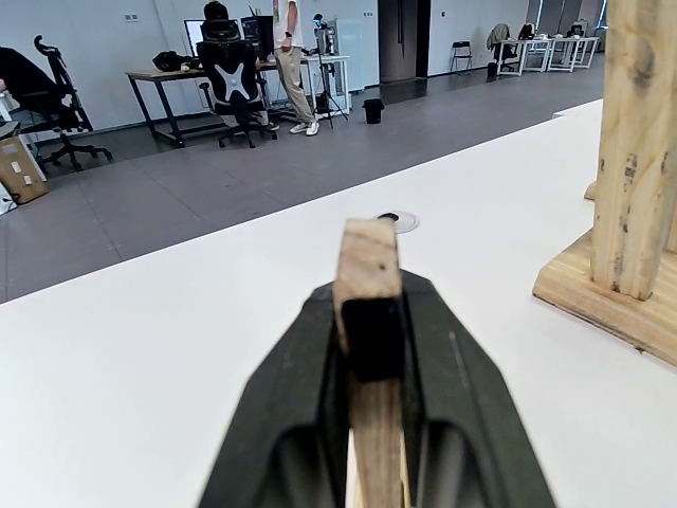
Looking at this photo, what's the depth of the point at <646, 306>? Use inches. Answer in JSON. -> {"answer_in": 9.0}
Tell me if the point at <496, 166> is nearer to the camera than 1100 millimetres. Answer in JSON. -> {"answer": true}
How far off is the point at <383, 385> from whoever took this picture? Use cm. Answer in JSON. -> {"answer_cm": 7.3}
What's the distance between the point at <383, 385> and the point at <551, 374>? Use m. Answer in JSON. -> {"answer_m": 0.200}
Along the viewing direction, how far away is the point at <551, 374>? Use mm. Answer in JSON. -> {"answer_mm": 221}
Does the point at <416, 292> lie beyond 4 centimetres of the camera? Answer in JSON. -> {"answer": true}
